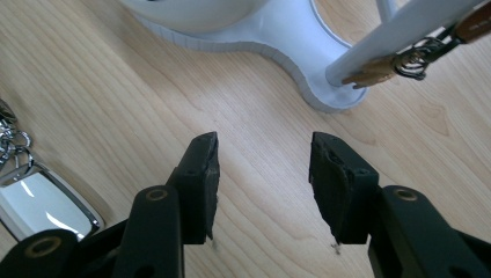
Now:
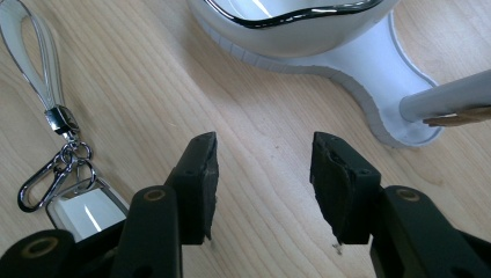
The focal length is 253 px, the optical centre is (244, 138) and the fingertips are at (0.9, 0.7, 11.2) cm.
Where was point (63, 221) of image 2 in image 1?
[4, 209]
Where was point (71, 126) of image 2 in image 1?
[6, 116]
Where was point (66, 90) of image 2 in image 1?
[1, 83]
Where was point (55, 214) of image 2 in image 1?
out of view
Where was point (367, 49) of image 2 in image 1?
[290, 22]
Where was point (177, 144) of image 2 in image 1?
[117, 126]
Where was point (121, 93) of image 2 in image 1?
[57, 82]
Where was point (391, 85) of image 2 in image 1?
[316, 54]
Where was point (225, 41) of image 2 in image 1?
[154, 25]
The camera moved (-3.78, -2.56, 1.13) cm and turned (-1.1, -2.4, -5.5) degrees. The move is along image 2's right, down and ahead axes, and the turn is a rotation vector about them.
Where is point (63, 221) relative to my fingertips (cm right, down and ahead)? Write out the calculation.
Same point in image 1: (4, 209)
Lens distortion: small
Without the rotation = (4, 209) rotated by (1.1, 2.4, 5.5) degrees = (19, 179)
Shift in x = 19 − 63 = -44 px
Pixels from centre = 19 − 244 = -225 px
Depth = (focal length × move right − pixels from centre × move ahead) / shift = (253 × (-3.78) − (-225) × 1.13) / (-44) = (-956.34 − (-254.25)) / (-44) = -702.09 / (-44) = 16.0 cm
Right of the camera ≈ -11.7 cm
Down from the camera ≈ 5.3 cm
From the fingertips = (right, down, depth) − fingertips = (-11.7, 5.3, 16.0) − (0.9, 0.7, 11.2) = (-12.6, 4.6, 4.8) cm
Between the fingers? no
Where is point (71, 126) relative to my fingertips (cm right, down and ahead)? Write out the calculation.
Same point in image 1: (6, 116)
Lens distortion: small
Without the rotation = (6, 116) rotated by (1.1, 2.4, 5.5) degrees = (28, 91)
Shift in x = 28 − 71 = -43 px
Pixels from centre = 28 − 244 = -216 px
Depth = (focal length × move right − pixels from centre × move ahead) / shift = (253 × (-3.78) − (-216) × 1.13) / (-43) = (-956.34 − (-244.08)) / (-43) = -712.26 / (-43) = 16.6 cm
Right of the camera = (x − centre x) × depth / focal length = (71 − 244) × 16.6 / 253 = -11.4 cm
Down from the camera = (y − centre y) × depth / focal length = (126 − 138) × 16.6 / 253 = -0.8 cm
From the fingertips = (right, down, depth) − fingertips = (-11.4, -0.8, 16.6) − (0.9, 0.7, 11.2) = (-12.3, -1.5, 5.4) cm
Between the fingers? no
